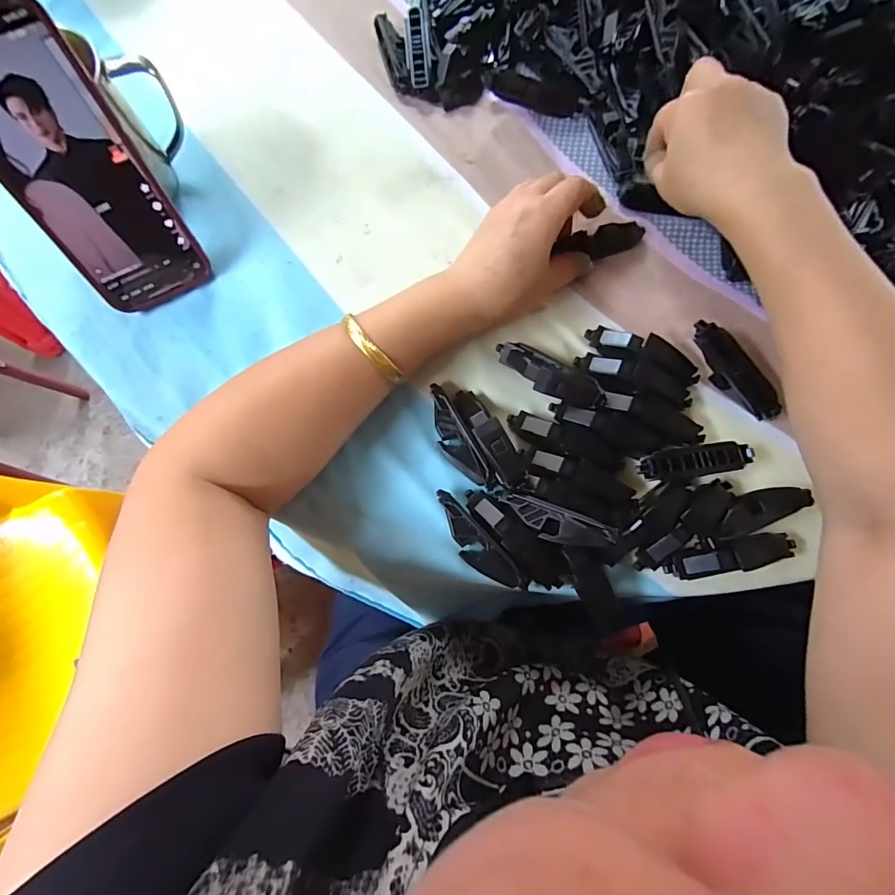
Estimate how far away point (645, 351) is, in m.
0.305
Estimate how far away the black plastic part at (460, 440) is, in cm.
30.2
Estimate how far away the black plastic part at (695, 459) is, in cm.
29.1
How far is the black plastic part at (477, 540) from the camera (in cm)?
28.6
